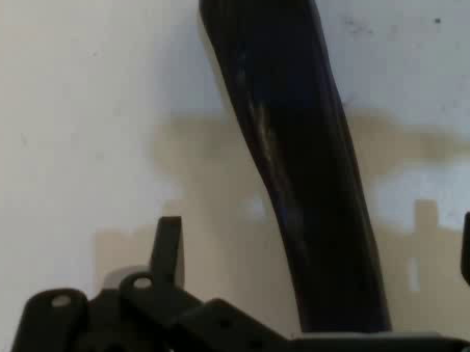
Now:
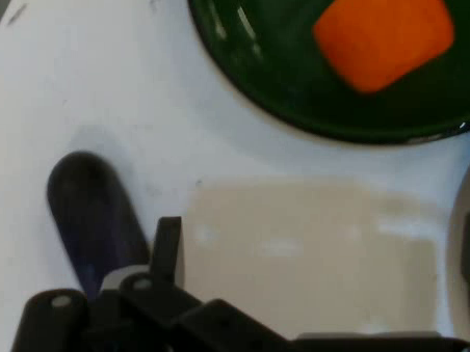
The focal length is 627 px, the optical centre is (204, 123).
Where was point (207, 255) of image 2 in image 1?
[438, 134]
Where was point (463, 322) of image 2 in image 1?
out of view
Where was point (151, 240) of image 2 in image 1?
[346, 100]
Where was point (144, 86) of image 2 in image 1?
out of view
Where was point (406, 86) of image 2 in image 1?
out of view
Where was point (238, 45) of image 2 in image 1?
out of view
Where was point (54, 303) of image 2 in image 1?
on the gripper
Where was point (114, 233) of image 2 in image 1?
[319, 72]
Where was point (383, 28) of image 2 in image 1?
out of view
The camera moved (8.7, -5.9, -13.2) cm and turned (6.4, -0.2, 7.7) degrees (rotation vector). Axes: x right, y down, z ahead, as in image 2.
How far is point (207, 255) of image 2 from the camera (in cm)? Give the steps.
Same point in image 1: (438, 134)
Lens distortion: small
With the camera's turn undone = (438, 134) rotated by (-6.4, 0.2, -7.7) degrees = (446, 172)
Shift in x = 446 − 207 = 239 px
Pixels from centre = 446 − 204 = 242 px
Depth = (focal length × move right − pixels from centre × move ahead) ÷ shift = (627 × 8.7 − 242 × (-13.2)) ÷ 239 = (5454.9 − (-3194.4)) ÷ 239 = 8649.3 ÷ 239 = 36.2 cm
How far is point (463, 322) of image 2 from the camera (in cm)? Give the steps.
Same point in image 1: out of view, so can't triangulate
Estimated depth ≈ 32.2 cm
